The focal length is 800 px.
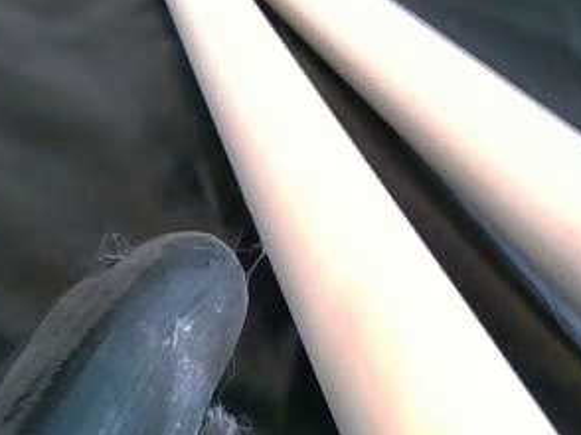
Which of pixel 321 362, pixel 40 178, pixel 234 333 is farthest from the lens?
pixel 40 178

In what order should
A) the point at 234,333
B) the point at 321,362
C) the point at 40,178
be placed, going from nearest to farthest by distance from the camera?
the point at 234,333 → the point at 321,362 → the point at 40,178

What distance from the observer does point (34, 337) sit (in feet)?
0.25

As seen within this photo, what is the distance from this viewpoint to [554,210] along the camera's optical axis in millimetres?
181

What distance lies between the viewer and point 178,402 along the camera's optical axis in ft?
0.28

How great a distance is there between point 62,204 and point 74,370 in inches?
7.19

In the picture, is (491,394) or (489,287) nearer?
(491,394)

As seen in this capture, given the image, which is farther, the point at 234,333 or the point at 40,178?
the point at 40,178

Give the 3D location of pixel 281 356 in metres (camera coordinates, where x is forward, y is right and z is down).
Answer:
(0.194, -0.002, 0.033)

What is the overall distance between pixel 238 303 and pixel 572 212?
0.10 meters

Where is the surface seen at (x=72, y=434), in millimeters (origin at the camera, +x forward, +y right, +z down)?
(66, -17, 17)

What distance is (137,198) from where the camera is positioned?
24.7 centimetres

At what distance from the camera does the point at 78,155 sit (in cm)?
26.4

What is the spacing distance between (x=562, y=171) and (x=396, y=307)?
0.06 meters

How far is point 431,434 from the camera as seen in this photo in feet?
0.45

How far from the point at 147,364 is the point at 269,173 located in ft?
0.42

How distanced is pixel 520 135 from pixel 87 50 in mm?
185

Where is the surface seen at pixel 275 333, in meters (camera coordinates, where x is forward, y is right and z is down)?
(0.194, -0.003, 0.027)

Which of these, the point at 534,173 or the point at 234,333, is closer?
the point at 234,333

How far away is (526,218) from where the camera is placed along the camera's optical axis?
18.8 cm

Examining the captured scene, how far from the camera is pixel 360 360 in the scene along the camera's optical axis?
15.5cm

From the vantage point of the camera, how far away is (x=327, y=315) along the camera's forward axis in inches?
6.62

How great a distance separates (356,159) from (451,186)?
3.2 cm
